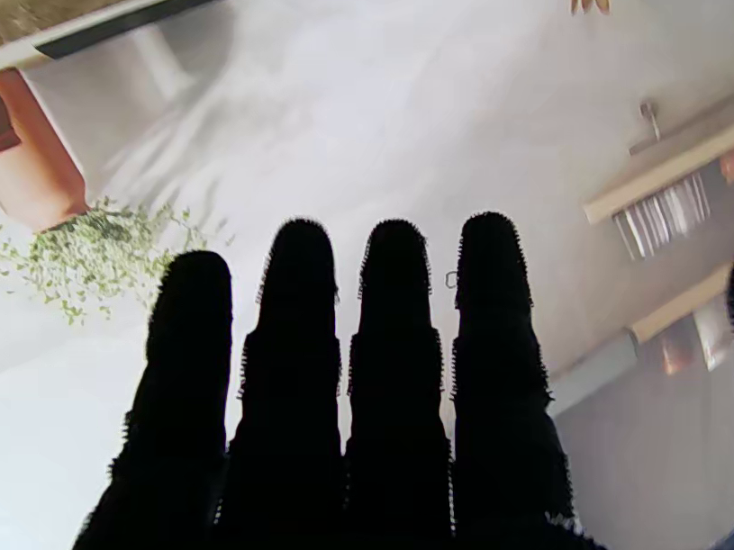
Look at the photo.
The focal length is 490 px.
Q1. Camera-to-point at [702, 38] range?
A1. About 69.3 cm

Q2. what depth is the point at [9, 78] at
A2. About 50.8 cm

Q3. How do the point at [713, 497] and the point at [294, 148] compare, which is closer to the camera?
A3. The point at [294, 148]

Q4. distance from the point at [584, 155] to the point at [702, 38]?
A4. About 27.0 cm

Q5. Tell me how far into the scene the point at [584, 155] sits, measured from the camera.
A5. About 67.5 cm

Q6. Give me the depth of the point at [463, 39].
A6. About 62.9 cm

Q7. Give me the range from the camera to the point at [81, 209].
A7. About 54.9 cm

